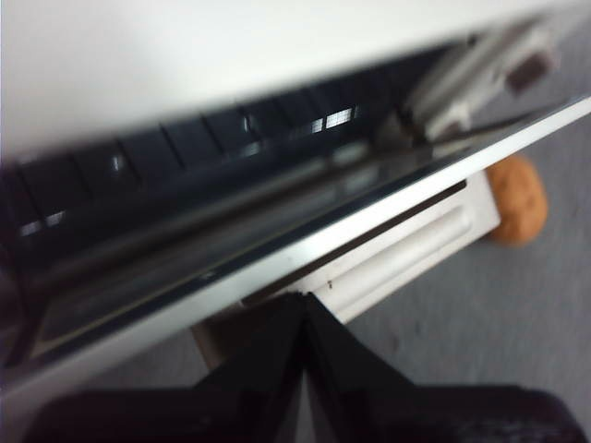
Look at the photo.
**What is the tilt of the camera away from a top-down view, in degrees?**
27 deg

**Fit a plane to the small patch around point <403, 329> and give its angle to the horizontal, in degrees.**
0 deg

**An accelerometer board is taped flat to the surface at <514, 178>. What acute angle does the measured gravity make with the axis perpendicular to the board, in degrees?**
47 deg

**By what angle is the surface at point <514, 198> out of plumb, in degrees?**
30 deg

